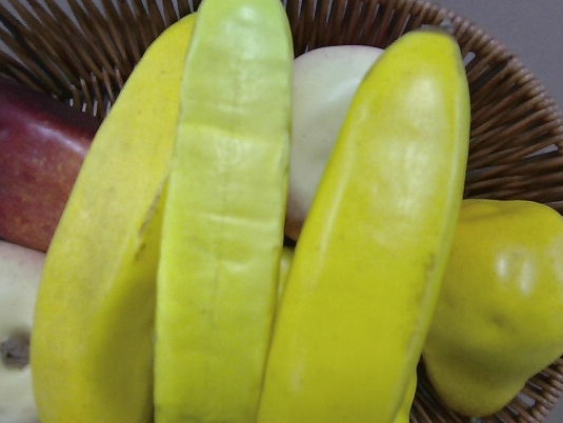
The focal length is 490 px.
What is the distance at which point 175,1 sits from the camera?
0.206m

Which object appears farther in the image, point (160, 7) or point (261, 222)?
point (160, 7)

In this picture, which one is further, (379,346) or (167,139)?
(167,139)

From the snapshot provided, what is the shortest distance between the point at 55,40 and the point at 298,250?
0.515 feet

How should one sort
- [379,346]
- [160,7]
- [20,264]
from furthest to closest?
[160,7], [20,264], [379,346]

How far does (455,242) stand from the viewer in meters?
0.171

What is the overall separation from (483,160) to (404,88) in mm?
110

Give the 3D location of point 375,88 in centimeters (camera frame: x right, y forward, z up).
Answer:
(2.5, 12.9, 3.3)

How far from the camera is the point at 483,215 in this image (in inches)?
6.96

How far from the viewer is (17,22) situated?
0.670 ft

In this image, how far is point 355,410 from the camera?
0.124 metres

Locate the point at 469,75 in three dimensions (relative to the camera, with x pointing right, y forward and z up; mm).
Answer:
(78, 200, 57)

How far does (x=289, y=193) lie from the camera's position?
164 millimetres

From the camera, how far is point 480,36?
0.189 meters

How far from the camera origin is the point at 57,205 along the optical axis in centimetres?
18.5

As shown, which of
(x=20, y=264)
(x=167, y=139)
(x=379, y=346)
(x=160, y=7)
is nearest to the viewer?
(x=379, y=346)

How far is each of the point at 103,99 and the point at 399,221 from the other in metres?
0.171

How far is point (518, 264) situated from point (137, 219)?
0.123 m

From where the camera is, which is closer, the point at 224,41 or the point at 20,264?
the point at 224,41

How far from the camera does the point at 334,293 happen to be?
0.123 metres

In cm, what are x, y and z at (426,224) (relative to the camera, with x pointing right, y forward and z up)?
(3.6, 12.0, -0.3)

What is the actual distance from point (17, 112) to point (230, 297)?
121mm

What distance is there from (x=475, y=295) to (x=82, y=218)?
12.9 centimetres
